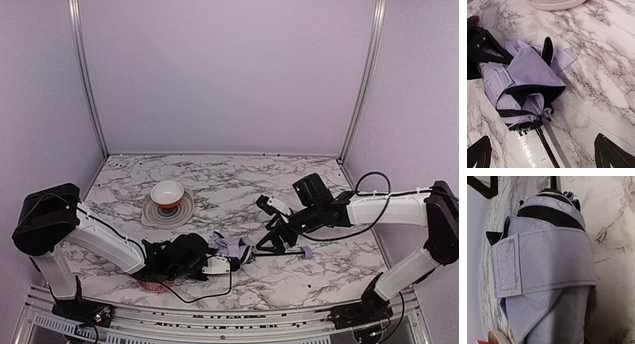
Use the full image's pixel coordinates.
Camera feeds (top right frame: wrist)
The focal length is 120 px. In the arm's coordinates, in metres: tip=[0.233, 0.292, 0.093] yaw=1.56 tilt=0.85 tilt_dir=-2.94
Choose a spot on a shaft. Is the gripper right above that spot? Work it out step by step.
Shaft: at (546, 147)
Where the gripper would land: (555, 137)
Gap right in the picture ≈ -0.011 m
Gap up in the picture ≈ -0.014 m
Picture right, in the arm's axes = (cos(yaw), sin(yaw)) = (cos(1.56), sin(1.56)) = (0.011, 1.000)
Picture up, in the arm's axes = (-sin(yaw), cos(yaw)) = (-1.000, 0.011)
Move = gap right × picture right + gap up × picture up = -0.011 × (0.011, 1.000) + (-0.014) × (-1.000, 0.011) = (0.014, -0.011) m
New position = tip + move = (0.233, 0.292) + (0.014, -0.011) = (0.247, 0.281) m
Distance to move = √(0.014² + (-0.011)²) = 0.018 m
Lined up (within 0.02 m)? 0.018 < 0.02, so yes
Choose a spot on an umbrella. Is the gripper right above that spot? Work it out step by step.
Umbrella: at (522, 75)
Where the gripper would land: (555, 137)
Gap right in the picture ≈ -0.030 m
Gap up in the picture ≈ 0.076 m
Picture right, in the arm's axes = (cos(yaw), sin(yaw)) = (cos(1.56), sin(1.56)) = (0.011, 1.000)
Picture up, in the arm's axes = (-sin(yaw), cos(yaw)) = (-1.000, 0.011)
Move = gap right × picture right + gap up × picture up = -0.030 × (0.011, 1.000) + 0.076 × (-1.000, 0.011) = (-0.076, -0.029) m
New position = tip + move = (0.233, 0.292) + (-0.076, -0.029) = (0.157, 0.263) m
Distance to move = √((-0.076)² + (-0.029)²) = 0.081 m
Lined up (within 0.02 m)? 0.081 ≥ 0.02, so no
